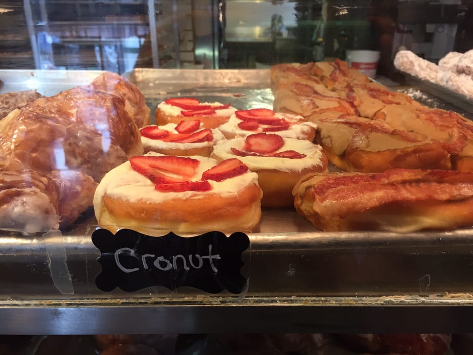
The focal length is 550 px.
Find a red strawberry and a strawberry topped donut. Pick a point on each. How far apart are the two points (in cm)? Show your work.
Red strawberry: pixel (164, 166), depth ≈ 31.7 cm
Strawberry topped donut: pixel (179, 195), depth ≈ 29.2 cm
Difference in the image plane ≈ 1.9 cm
Depth difference = 31.7 - 29.2 = 2.5 cm
Distance = √(difference in the image plane² + depth difference²) = √(1.9² + 2.5²) = 3.1 cm
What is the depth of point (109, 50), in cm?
40.7
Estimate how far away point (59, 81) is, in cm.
47.0
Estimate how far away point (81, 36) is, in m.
0.39
